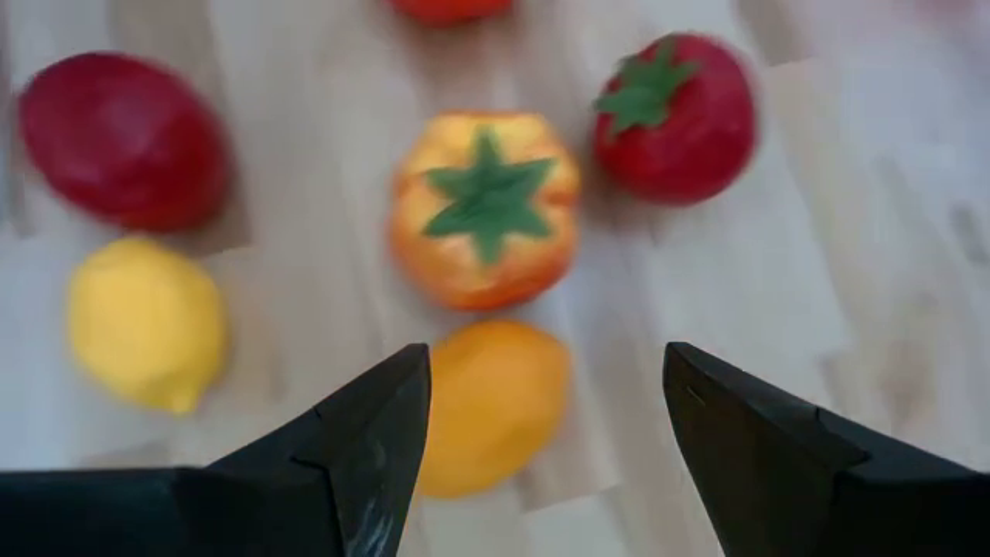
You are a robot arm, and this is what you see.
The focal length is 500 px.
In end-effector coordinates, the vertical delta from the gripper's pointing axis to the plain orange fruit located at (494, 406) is 4.8 centimetres down.
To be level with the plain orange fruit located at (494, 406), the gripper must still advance 5.8 centimetres.
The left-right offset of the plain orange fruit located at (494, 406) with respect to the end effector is 1.4 centimetres to the left.
